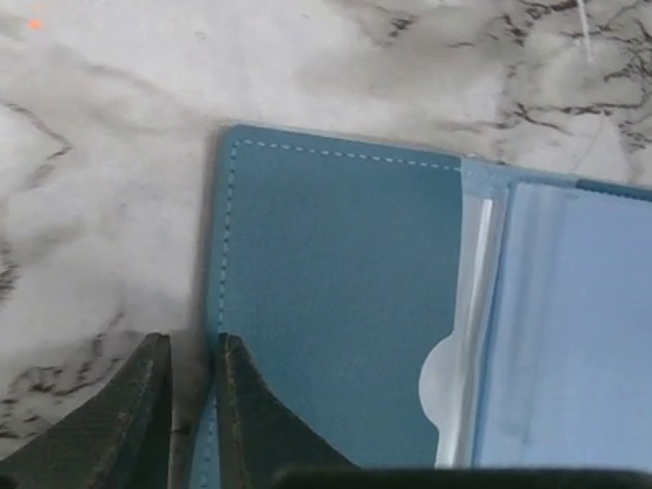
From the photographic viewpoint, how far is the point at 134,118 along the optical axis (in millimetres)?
144

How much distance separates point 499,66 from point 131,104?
0.095 metres

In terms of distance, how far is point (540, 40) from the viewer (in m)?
0.193

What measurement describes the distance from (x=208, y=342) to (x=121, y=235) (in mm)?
30

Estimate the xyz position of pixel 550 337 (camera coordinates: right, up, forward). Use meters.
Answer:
(0.058, -0.025, 0.196)

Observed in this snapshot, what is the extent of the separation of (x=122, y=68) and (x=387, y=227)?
0.229 feet

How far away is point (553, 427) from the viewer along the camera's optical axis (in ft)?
0.654

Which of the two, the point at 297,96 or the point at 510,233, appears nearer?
the point at 297,96

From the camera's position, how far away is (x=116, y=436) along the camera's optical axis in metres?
0.086

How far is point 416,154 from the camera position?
0.175 metres

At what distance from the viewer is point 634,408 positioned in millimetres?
212

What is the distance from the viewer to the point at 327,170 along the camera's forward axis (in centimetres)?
16.3

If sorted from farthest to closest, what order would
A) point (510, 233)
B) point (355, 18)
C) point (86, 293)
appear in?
point (510, 233) → point (355, 18) → point (86, 293)

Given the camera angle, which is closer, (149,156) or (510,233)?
(149,156)

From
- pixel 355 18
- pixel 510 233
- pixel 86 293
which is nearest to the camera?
pixel 86 293

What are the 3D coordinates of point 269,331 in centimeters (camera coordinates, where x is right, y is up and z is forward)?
(-1.3, -1.9, 15.8)

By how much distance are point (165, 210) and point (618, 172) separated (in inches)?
5.10

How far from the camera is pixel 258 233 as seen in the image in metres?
0.156

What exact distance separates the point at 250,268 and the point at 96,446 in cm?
7.6

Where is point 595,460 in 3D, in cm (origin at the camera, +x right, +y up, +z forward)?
(7.3, -6.0, 20.7)

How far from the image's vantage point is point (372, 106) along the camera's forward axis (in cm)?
17.1

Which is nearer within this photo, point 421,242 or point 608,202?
point 421,242

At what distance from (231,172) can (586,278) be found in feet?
0.341
